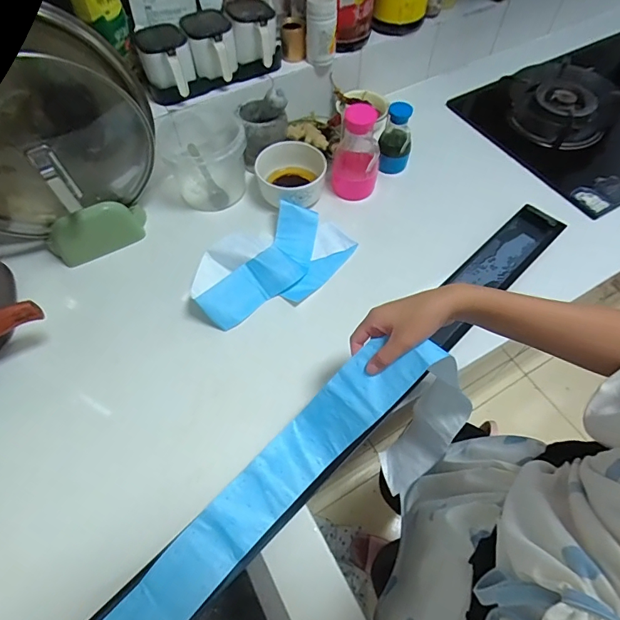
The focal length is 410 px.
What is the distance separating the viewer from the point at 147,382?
60.3cm

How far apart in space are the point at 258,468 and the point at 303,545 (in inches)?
4.04

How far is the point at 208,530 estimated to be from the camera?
1.537ft

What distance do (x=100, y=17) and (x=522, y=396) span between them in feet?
6.44

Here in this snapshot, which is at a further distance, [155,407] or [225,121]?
[225,121]

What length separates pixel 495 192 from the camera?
2.714 feet

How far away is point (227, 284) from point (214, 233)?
8.44 inches

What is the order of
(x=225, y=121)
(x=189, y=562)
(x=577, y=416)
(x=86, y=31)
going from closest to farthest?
(x=189, y=562)
(x=86, y=31)
(x=225, y=121)
(x=577, y=416)

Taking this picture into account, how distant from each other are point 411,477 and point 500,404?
1.50 m

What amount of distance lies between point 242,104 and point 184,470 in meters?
0.61

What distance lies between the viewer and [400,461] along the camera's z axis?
635 mm

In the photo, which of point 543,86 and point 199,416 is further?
point 543,86

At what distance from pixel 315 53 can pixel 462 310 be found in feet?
1.97

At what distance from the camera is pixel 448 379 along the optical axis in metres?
0.48

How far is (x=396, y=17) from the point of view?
79.9cm

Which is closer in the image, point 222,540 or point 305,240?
point 222,540

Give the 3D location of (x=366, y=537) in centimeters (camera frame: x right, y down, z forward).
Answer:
(15.8, 63.8, 114.4)

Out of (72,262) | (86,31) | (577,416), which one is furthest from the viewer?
(577,416)

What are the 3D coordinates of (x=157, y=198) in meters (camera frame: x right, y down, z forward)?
(-0.285, -0.209, 0.761)

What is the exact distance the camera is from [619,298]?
1502mm

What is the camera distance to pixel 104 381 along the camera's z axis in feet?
1.98

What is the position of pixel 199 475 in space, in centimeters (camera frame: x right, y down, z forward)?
(-14.7, 22.0, 54.2)

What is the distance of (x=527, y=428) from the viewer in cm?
190.1
